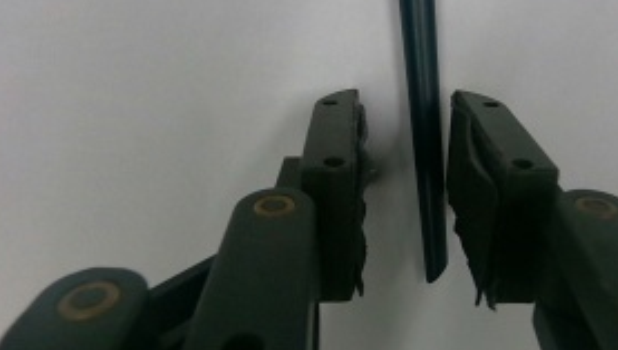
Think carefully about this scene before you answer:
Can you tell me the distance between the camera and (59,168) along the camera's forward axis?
11.3 cm

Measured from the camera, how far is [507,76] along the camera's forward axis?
4.05 inches

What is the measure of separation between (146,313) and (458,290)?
0.276 ft

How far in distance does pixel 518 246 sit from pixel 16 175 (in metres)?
0.105

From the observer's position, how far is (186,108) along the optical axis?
0.356 ft

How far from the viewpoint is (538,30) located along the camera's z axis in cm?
10.0

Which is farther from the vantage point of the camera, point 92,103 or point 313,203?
point 92,103

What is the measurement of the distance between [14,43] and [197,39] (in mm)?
37

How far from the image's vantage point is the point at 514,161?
7.0cm

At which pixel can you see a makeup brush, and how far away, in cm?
(418, 88), 10.2 cm

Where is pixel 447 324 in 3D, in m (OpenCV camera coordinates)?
(0.034, 0.037, 0.118)

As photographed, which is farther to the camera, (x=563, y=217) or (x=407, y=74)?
(x=407, y=74)

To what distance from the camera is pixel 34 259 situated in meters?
0.119

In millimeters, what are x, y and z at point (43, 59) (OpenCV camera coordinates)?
(-55, -24, 108)

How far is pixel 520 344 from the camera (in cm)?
11.8

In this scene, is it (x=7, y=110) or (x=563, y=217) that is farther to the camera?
(x=7, y=110)

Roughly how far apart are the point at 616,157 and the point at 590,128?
10mm

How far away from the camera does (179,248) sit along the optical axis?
11.6cm
